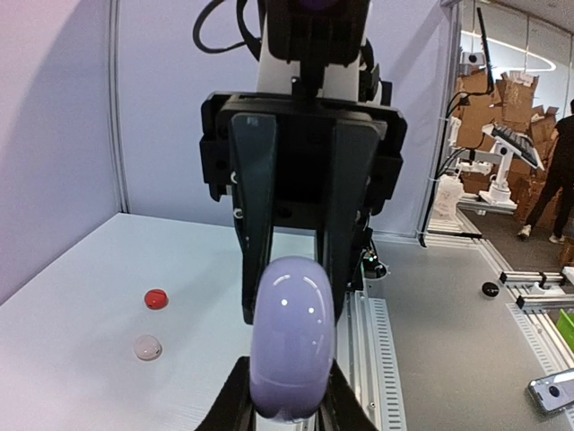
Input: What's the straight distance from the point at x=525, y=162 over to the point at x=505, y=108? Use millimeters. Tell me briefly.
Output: Going straight from the point at x=525, y=162 to the point at x=505, y=108 covers 3396 mm.
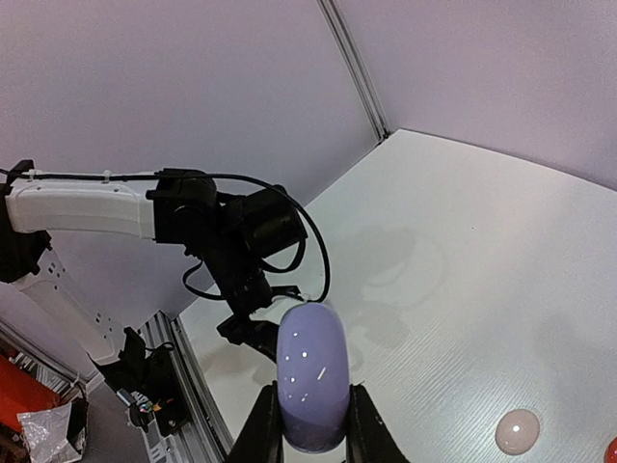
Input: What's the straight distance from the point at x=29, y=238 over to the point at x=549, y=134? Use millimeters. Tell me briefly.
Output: Going straight from the point at x=29, y=238 to the point at x=549, y=134 covers 800 mm.
